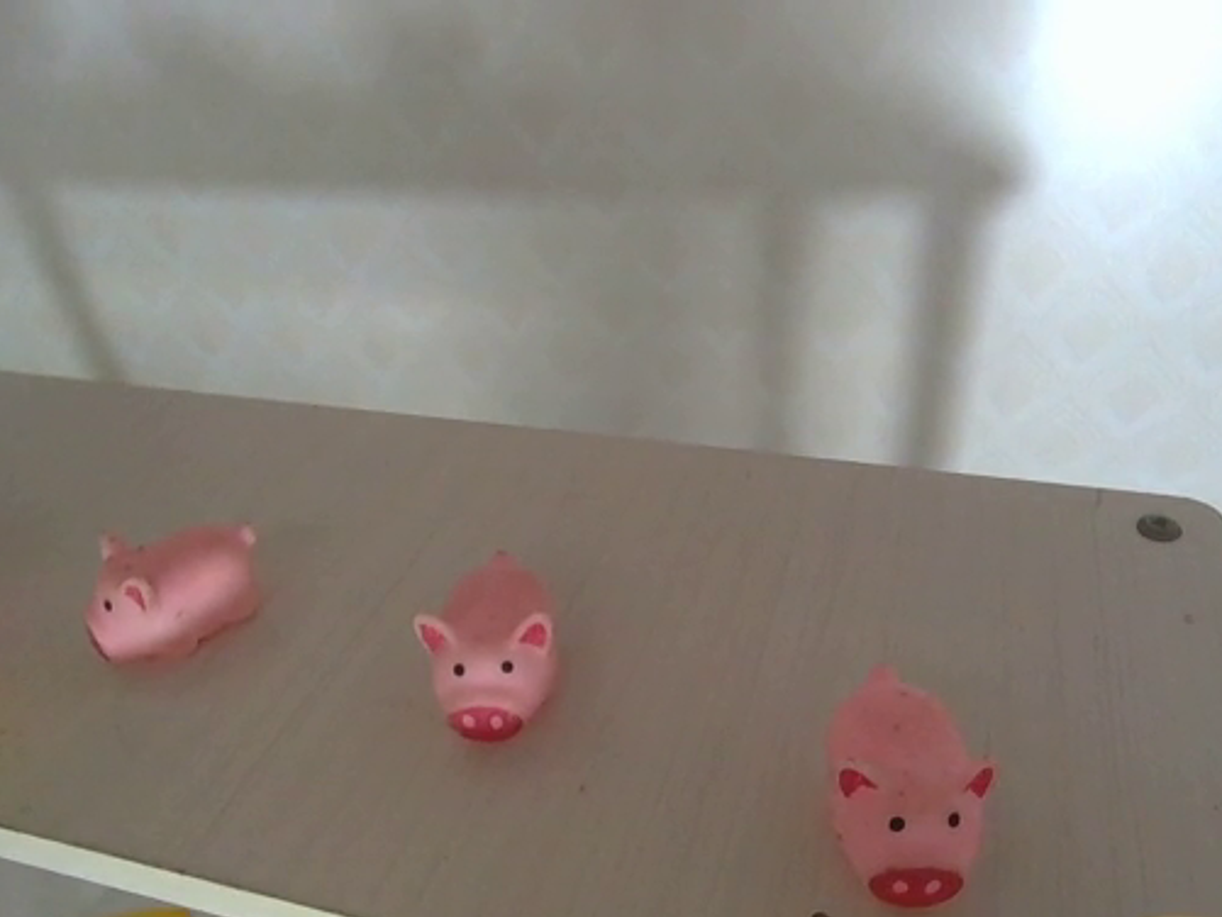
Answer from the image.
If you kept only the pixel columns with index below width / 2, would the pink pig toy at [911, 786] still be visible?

no

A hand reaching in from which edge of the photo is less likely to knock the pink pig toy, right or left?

left

